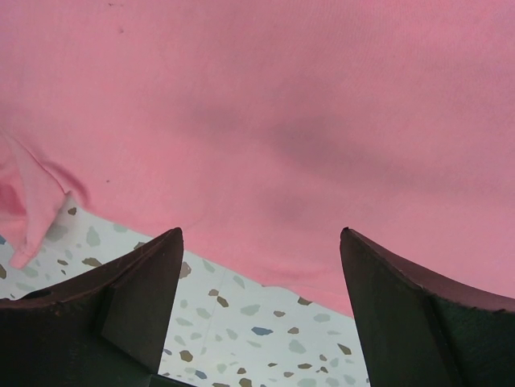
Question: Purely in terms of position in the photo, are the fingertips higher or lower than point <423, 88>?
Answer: lower

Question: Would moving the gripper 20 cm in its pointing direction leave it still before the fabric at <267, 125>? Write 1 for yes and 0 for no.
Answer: 0

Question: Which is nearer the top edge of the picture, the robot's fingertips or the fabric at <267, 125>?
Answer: the fabric at <267, 125>

